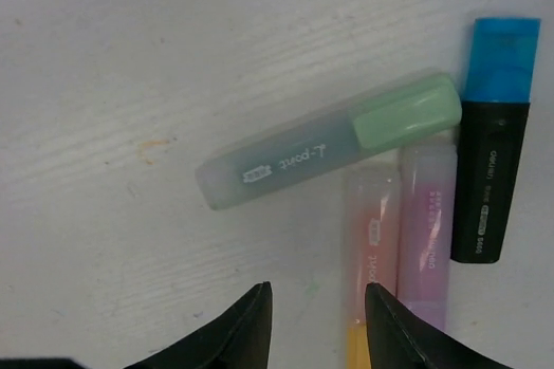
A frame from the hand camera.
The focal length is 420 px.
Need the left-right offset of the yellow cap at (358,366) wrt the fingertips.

My estimate is 2.0 cm to the right.

